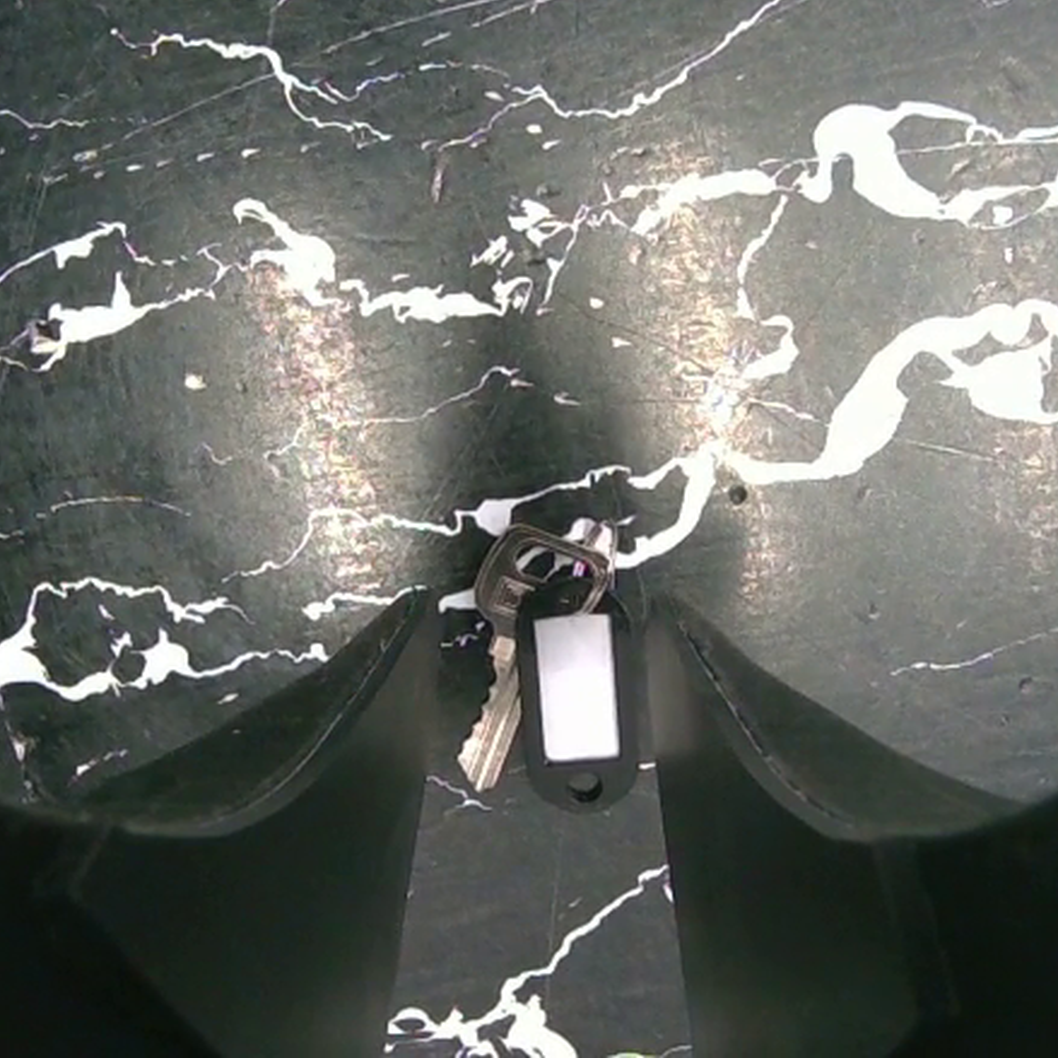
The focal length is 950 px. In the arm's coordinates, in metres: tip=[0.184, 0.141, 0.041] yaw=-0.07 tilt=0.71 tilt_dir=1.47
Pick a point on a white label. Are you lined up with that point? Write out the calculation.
White label: pixel (579, 702)
Where the gripper would land if it went straight down: (539, 571)
Error right in the image ≈ 0.008 m
Error up in the image ≈ -0.026 m
Image right, in the arm's axes = (cos(yaw), sin(yaw)) = (cos(-0.07), sin(-0.07)) = (0.998, -0.070)
Image up, in the arm's axes = (-sin(yaw), cos(yaw)) = (0.070, 0.998)
Move = error right × image right + error up × image up = 0.008 × (0.998, -0.070) + (-0.026) × (0.070, 0.998) = (0.006, -0.027) m
Target = tip + move = (0.184, 0.141) + (0.006, -0.027) = (0.190, 0.114) m
Length of the move = √(0.006² + (-0.027)²) = 0.028 m
Lined up (within 0.02 m)? 0.028 ≥ 0.02, so no
